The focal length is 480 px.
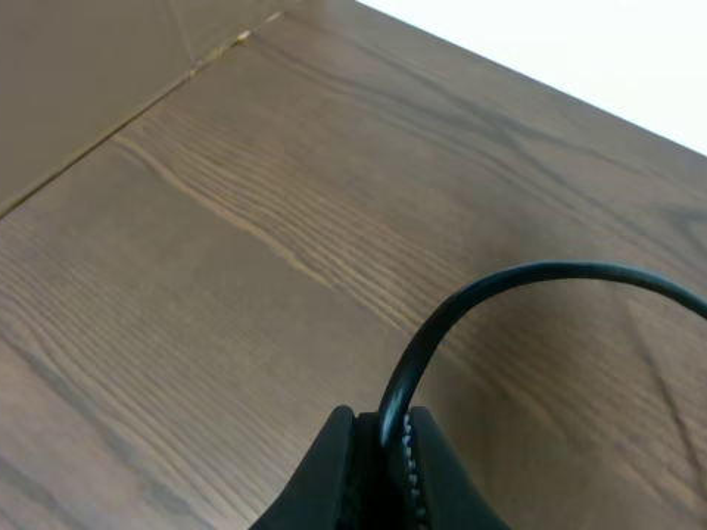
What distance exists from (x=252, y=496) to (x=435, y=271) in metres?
0.228

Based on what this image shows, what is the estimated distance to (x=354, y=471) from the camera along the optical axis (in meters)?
0.079

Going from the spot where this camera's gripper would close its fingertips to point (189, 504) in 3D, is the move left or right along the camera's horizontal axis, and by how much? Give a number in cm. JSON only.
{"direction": "left", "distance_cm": 11.8}

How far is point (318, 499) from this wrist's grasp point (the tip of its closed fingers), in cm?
3.6

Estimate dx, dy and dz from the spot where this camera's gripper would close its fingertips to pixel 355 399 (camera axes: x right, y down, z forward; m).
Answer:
(-0.002, 0.070, 0.273)

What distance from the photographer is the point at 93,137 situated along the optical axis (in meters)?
0.506

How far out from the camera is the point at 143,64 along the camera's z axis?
0.505m

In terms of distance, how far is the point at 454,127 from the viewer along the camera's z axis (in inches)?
20.12

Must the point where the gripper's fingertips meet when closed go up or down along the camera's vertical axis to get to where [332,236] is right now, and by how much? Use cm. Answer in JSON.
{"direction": "up", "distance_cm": 6.0}

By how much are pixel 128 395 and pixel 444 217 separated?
0.306 metres

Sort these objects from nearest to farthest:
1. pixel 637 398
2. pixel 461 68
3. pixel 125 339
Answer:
1. pixel 637 398
2. pixel 125 339
3. pixel 461 68

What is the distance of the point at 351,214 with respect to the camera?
45.6 centimetres

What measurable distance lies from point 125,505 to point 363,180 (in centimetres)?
33.1

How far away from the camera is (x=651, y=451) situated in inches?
13.40

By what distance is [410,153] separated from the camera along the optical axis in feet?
1.616

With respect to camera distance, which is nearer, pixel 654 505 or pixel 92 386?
pixel 654 505

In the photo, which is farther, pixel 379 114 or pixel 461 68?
pixel 461 68

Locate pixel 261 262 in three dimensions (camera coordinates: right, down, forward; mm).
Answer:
(-81, -2, 430)

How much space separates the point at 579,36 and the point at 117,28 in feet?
1.498

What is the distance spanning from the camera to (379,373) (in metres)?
0.377

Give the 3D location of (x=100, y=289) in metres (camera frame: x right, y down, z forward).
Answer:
(-0.216, 0.021, 0.422)

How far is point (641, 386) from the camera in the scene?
1.195 ft

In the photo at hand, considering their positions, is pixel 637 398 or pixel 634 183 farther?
pixel 634 183

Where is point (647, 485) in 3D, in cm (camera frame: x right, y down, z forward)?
(21.2, 15.9, 32.9)

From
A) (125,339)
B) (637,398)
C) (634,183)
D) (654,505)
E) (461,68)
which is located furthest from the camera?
(461,68)

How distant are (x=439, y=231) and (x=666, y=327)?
0.691 feet

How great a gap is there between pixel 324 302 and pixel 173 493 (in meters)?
0.178
